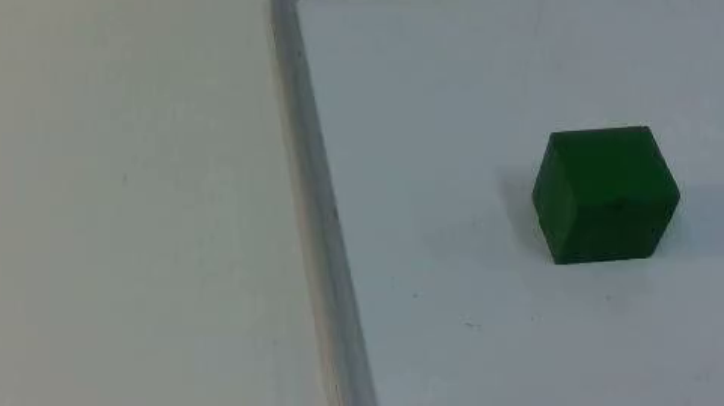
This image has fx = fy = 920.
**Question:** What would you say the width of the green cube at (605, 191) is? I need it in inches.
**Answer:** 2.8 in.

